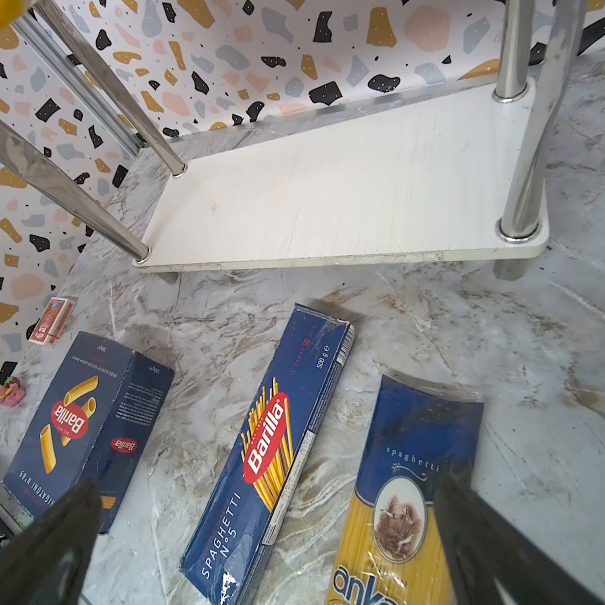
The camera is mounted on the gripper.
- Tell me if the narrow dark-blue Barilla box at (x=230, y=547) is further right than the fingers.
- No
- Would the hand remain short of the yellow spaghetti bag at (x=422, y=439) following a 0.29 m forward move along its axis?
- No
- How big is the sideways gap from the hand to the yellow spaghetti bag at (x=422, y=439), and which way?
- Right 0.125 m
- How far does the camera sit from the narrow dark-blue Barilla box at (x=230, y=547)?
- 0.296 m
